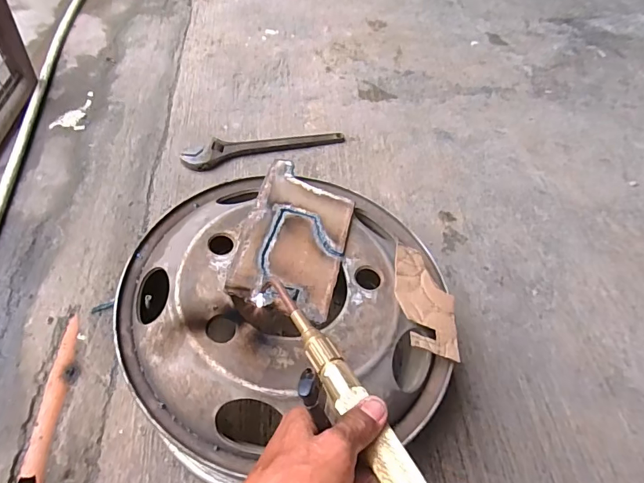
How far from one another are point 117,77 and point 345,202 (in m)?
0.831

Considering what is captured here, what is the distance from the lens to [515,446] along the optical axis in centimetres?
68.7

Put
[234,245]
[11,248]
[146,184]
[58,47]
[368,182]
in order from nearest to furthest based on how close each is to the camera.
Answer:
1. [234,245]
2. [11,248]
3. [146,184]
4. [368,182]
5. [58,47]

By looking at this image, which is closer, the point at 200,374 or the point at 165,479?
the point at 200,374

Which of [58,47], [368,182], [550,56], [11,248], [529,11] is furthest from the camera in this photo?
[529,11]

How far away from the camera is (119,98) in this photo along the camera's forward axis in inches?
40.41

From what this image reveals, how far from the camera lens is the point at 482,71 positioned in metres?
1.374

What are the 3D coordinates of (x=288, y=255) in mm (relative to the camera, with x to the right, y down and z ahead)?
(-45, 17, 561)

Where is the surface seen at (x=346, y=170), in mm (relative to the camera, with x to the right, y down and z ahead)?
(53, -163, 1003)

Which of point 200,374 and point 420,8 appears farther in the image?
point 420,8

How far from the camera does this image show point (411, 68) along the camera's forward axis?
132.7cm

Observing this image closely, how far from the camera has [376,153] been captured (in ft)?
3.470

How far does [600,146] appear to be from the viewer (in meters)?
1.206

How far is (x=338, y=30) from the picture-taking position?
1.428 meters

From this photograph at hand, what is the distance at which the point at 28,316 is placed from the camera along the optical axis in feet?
2.157

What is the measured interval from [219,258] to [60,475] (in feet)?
1.181

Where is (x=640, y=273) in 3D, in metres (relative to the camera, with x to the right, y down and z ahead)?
(0.627, 0.062, 0.947)

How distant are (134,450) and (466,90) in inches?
47.59

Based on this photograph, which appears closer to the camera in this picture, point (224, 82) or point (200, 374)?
point (200, 374)

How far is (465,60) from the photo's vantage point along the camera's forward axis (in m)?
1.404

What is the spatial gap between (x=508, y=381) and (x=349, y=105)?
765mm

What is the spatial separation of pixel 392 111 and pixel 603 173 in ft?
1.716

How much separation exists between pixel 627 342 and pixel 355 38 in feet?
3.595
